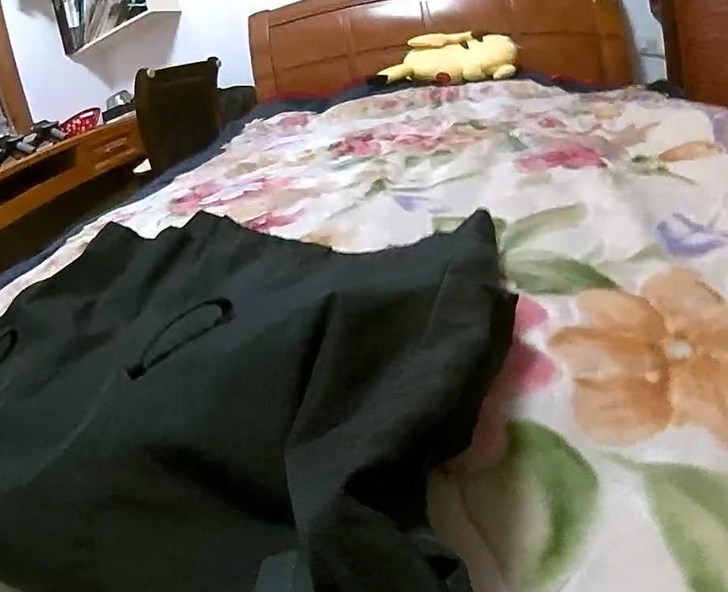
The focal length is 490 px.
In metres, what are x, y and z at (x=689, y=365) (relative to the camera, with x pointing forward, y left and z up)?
(0.173, -0.132, -0.021)

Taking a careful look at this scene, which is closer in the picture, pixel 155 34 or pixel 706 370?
pixel 706 370

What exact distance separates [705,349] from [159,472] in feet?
0.719

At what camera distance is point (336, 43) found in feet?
4.945

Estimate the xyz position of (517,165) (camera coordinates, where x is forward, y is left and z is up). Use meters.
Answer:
(0.539, -0.169, 0.152)

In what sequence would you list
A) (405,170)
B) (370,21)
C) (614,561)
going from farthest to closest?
(370,21) > (405,170) > (614,561)

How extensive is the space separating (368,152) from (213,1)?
1.322 meters

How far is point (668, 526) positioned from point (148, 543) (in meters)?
0.152

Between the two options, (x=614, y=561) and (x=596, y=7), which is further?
(x=596, y=7)

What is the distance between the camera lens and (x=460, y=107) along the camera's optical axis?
114.1cm

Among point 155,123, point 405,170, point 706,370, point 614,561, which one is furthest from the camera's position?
point 155,123

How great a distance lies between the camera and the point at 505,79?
1.260 meters

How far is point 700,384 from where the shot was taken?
16.2 centimetres

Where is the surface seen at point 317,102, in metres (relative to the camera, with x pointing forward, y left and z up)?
(1.443, 0.134, 0.587)

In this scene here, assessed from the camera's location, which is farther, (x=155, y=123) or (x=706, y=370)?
(x=155, y=123)

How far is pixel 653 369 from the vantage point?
175mm

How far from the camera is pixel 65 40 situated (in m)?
1.565

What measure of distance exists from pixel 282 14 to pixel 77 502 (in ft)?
5.779

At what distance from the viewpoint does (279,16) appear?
5.065ft

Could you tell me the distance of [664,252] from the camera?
26.7 cm

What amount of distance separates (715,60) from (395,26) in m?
0.940

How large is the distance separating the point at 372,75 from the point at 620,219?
3.907ft

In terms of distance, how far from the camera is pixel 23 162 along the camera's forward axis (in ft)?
3.730
